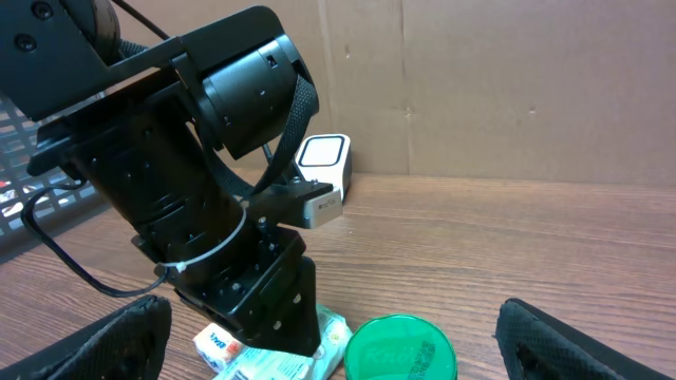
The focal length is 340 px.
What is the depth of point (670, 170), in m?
0.481
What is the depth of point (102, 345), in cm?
6.9
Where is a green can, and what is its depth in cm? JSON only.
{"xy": [399, 348], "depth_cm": 20.5}
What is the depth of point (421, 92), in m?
0.570
